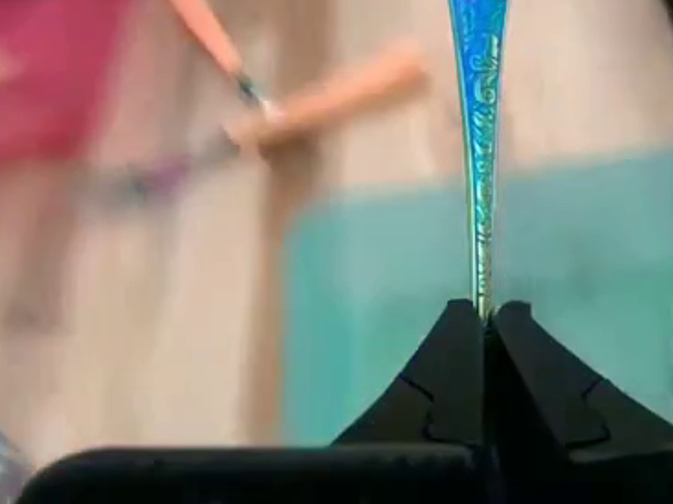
depth from camera for point (303, 387) That's 25.7 centimeters.
depth from camera for the blue fork at (479, 61) That's 11.8 centimeters.
depth from camera for point (307, 369) That's 26.0 centimeters.
depth from camera for point (349, 415) That's 24.5 centimeters.
depth from camera for point (292, 310) That's 27.6 centimeters.
